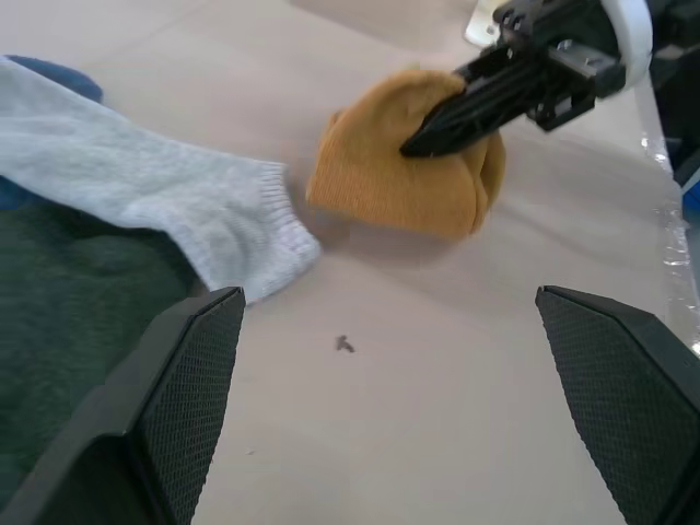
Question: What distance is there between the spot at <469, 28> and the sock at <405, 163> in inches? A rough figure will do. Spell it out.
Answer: eleven inches

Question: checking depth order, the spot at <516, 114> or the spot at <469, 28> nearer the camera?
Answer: the spot at <516, 114>

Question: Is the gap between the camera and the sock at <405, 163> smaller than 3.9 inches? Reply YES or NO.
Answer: NO

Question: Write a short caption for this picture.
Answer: A robot gripper holds a mustard knit item above a pale table scattered with socks and cloth.

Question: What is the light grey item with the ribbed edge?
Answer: It looks like a sock, with its ribbed cuff lying on the table.

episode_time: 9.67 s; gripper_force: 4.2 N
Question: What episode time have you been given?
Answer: The episode time is 9.67 s.

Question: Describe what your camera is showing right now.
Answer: I see a pale work surface with several pieces of soft fabric on it, including a light grey sock on the left next to dark green and blue cloth. Near the top, a black gripper is holding a bunched-up mustard-coloured knit item. The dark, textured fingers of my own gripper frame the lower left and lower right of the view.

